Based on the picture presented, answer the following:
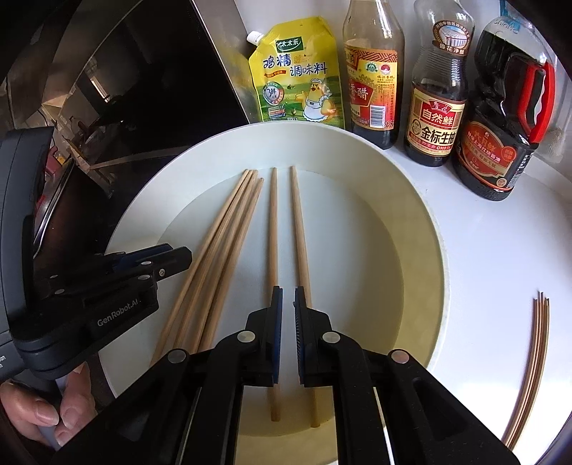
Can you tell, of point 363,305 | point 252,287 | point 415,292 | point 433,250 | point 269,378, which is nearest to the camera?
point 269,378

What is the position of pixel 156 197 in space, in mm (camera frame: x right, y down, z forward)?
(-148, -52, 213)

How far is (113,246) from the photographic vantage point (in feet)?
0.584

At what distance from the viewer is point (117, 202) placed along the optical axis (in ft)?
0.922

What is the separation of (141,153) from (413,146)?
54.8 cm

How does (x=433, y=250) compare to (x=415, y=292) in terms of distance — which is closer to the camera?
(x=433, y=250)

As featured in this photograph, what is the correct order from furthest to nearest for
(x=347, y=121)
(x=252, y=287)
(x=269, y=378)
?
(x=347, y=121), (x=252, y=287), (x=269, y=378)

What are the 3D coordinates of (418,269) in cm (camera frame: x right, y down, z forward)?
(8.7, 1.7, 12.7)

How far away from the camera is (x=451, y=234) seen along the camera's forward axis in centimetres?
18.0

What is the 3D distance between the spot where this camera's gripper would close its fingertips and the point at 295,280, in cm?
4.5

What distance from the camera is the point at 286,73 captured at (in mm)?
232

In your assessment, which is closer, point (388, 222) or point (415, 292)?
point (415, 292)

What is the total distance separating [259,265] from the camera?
187mm

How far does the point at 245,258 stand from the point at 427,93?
0.800 ft

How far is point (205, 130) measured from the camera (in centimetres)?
30.3

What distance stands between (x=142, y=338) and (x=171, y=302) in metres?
0.055

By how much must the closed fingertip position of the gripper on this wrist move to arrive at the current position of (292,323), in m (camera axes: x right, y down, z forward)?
(0.003, 0.023, 0.029)

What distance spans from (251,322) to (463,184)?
281mm

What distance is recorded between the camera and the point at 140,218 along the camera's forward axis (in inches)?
8.10

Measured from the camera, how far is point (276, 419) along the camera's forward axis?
0.410 feet

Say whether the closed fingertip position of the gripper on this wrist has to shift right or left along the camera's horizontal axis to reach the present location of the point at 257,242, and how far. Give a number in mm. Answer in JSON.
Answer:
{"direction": "left", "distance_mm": 28}

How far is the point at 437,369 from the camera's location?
131 millimetres

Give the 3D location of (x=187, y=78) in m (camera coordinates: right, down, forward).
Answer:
(-0.135, -0.223, 0.212)

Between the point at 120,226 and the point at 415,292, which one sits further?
the point at 120,226

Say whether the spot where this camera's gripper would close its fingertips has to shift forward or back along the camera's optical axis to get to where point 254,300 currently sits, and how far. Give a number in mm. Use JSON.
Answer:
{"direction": "forward", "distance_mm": 44}

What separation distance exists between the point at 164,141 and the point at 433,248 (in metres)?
0.453
